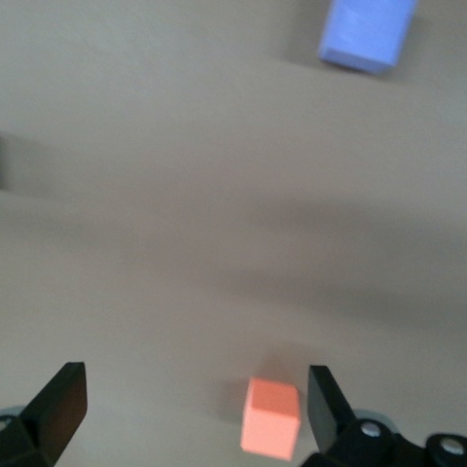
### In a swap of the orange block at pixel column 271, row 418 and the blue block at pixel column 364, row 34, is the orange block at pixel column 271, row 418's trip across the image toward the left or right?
Right

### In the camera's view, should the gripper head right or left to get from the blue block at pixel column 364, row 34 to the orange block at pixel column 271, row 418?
Left

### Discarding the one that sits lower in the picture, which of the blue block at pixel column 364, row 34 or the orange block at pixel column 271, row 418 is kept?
The blue block

